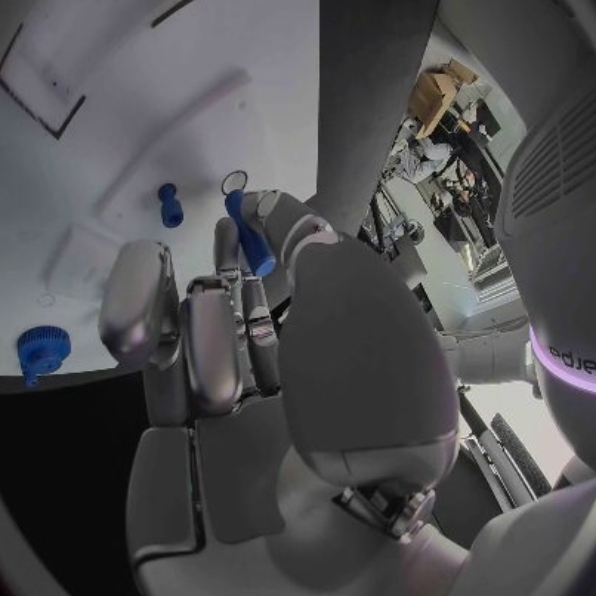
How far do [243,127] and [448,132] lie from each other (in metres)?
2.564

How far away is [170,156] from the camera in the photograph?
86 mm

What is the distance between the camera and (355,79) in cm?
12.1

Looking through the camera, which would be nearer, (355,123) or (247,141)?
(247,141)

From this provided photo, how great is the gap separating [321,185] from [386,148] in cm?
12.8

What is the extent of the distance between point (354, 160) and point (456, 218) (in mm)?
3099

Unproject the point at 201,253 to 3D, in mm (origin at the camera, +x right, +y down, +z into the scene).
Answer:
(-96, -34, 183)

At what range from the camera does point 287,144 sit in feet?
0.463

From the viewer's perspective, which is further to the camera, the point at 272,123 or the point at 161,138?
the point at 272,123

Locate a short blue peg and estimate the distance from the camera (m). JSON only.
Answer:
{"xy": [170, 206], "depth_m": 0.096}

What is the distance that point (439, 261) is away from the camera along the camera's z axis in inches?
101.89

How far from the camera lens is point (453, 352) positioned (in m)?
0.380

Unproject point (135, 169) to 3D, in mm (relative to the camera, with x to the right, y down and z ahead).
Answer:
(-89, -54, 77)

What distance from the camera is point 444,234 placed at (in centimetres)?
243.0

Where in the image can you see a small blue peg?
(250, 243)

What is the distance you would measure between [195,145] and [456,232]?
3318 millimetres

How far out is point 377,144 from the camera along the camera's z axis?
229mm

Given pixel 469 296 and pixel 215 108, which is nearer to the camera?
pixel 215 108

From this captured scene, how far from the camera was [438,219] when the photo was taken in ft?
8.007
